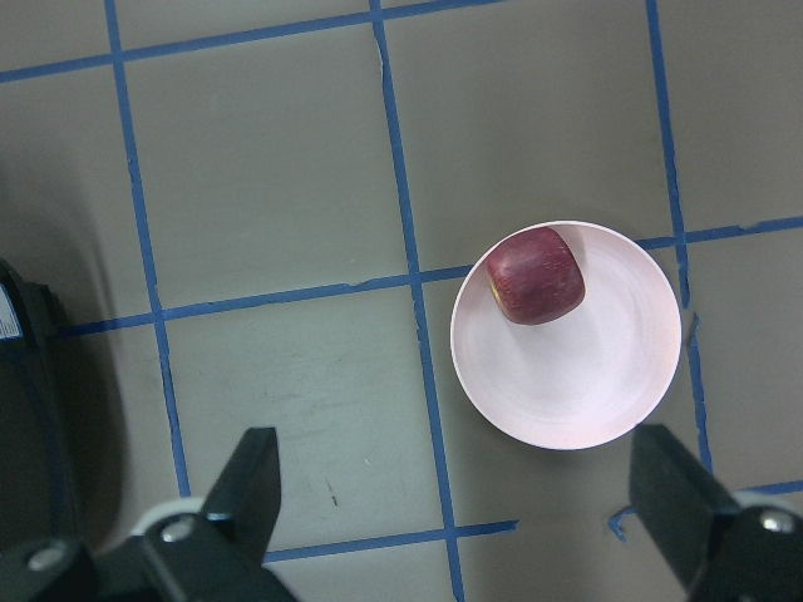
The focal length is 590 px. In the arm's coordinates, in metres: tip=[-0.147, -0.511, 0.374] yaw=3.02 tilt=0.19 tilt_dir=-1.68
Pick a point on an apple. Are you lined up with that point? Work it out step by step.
Apple: pixel (533, 270)
Spot straight below the gripper: (435, 335)
Offset right in the picture ≈ 0.075 m
Offset up in the picture ≈ 0.056 m
Picture right, in the arm's axes = (cos(yaw), sin(yaw)) = (cos(3.02), sin(3.02)) = (-0.993, 0.121)
Picture up, in the arm's axes = (-sin(yaw), cos(yaw)) = (-0.121, -0.993)
Move = offset right · picture right + offset up · picture up = 0.075 · (-0.993, 0.121) + 0.056 · (-0.121, -0.993) = (-0.081, -0.047) m
Target = tip + move = (-0.147, -0.511) + (-0.081, -0.047) = (-0.228, -0.558) m
Distance to move = √((-0.081)² + (-0.047)²) = 0.094 m
Lined up (within 0.02 m)? 0.094 ≥ 0.02, so no
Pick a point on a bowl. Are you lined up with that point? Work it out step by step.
Bowl: pixel (565, 383)
Spot straight below the gripper: (435, 335)
Offset right in the picture ≈ 0.115 m
Offset up in the picture ≈ -0.042 m
Picture right, in the arm's axes = (cos(yaw), sin(yaw)) = (cos(3.02), sin(3.02)) = (-0.993, 0.121)
Picture up, in the arm's axes = (-sin(yaw), cos(yaw)) = (-0.121, -0.993)
Move = offset right · picture right + offset up · picture up = 0.115 · (-0.993, 0.121) + (-0.042) · (-0.121, -0.993) = (-0.109, 0.056) m
Target = tip + move = (-0.147, -0.511) + (-0.109, 0.056) = (-0.256, -0.455) m
Distance to move = √((-0.109)² + 0.056²) = 0.123 m
Lined up (within 0.02 m)? 0.123 ≥ 0.02, so no
